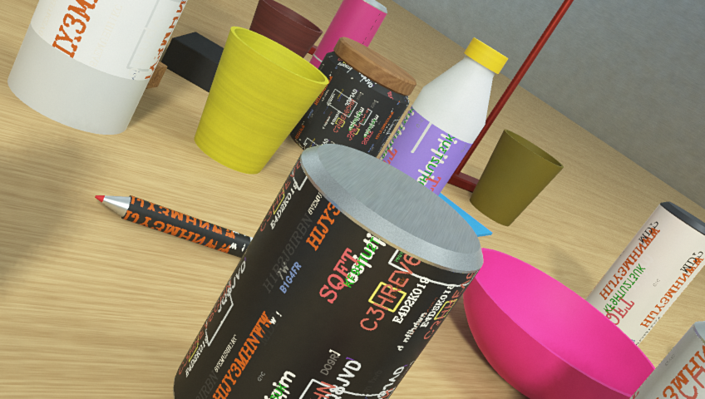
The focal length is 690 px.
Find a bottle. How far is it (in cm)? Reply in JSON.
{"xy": [446, 119], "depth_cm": 49.5}
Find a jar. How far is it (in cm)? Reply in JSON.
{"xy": [356, 100], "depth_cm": 59.8}
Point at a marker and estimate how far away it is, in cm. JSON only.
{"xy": [177, 224], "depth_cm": 35.8}
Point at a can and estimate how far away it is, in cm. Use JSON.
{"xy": [652, 271], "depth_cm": 52.2}
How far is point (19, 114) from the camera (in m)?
0.392
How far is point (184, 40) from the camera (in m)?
0.624
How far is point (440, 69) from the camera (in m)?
2.143
